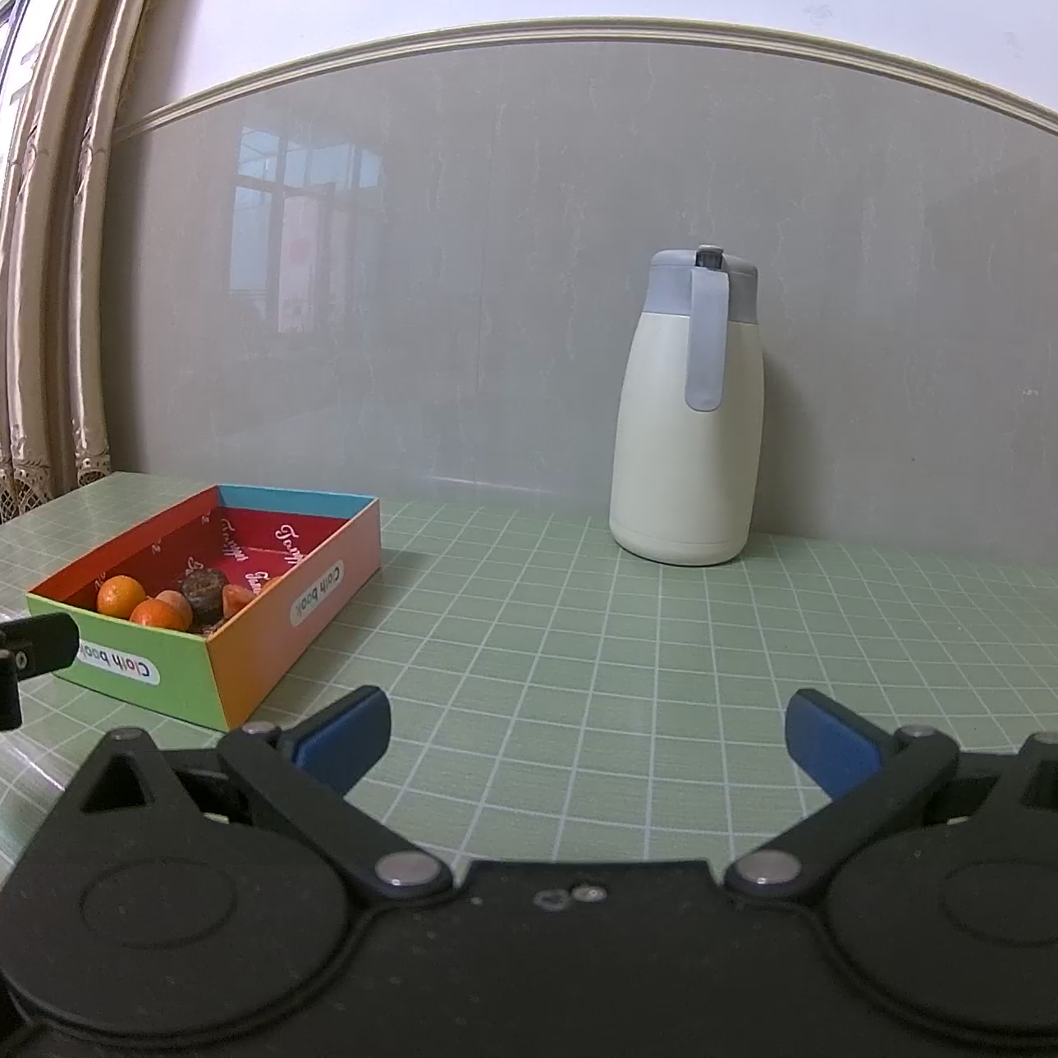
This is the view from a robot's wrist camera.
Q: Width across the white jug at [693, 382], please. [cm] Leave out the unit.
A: 12.3
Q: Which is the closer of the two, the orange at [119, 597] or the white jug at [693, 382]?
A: orange
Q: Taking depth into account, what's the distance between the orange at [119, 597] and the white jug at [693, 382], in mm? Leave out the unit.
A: 433
